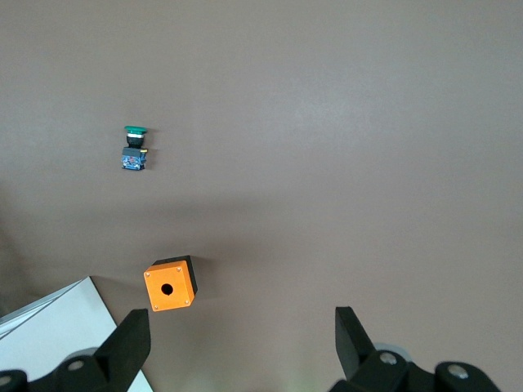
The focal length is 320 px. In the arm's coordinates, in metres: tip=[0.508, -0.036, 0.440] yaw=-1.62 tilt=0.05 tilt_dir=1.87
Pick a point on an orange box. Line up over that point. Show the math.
Orange box: pixel (169, 278)
Going straight down, the gripper lands at: (266, 197)
Offset right in the picture ≈ -0.174 m
Offset up in the picture ≈ -0.139 m
Picture right, in the arm's axes = (cos(yaw), sin(yaw)) = (cos(-1.62), sin(-1.62)) = (-0.049, -0.999)
Picture up, in the arm's axes = (-sin(yaw), cos(yaw)) = (0.999, -0.049)
Move = offset right × picture right + offset up × picture up = -0.174 × (-0.049, -0.999) + (-0.139) × (0.999, -0.049) = (-0.130, 0.181) m
New position = tip + move = (0.508, -0.036) + (-0.130, 0.181) = (0.378, 0.145) m
Distance to move = √((-0.130)² + 0.181²) = 0.223 m
Lined up before moving (within 0.02 m)? 0.223 ≥ 0.02, so no
